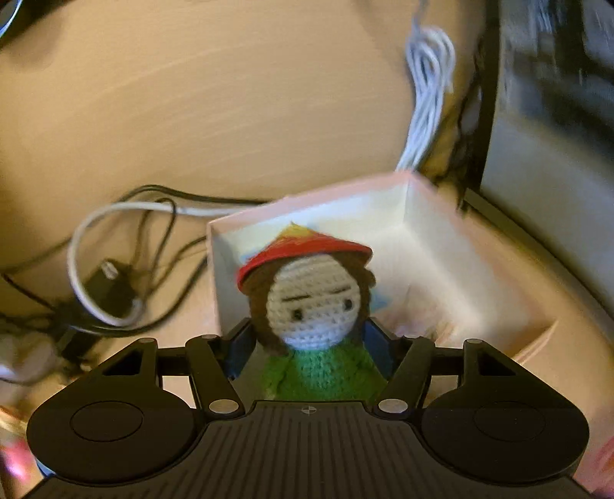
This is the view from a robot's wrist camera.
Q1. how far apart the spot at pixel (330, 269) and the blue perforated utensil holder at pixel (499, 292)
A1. I don't see a blue perforated utensil holder.

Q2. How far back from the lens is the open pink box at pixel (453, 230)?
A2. About 20.0 cm from the camera.

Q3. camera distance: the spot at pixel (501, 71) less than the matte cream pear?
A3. I can't tell, because I don't see any matte cream pear.

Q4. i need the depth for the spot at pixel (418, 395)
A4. About 6.4 cm from the camera.

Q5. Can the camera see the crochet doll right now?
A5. yes

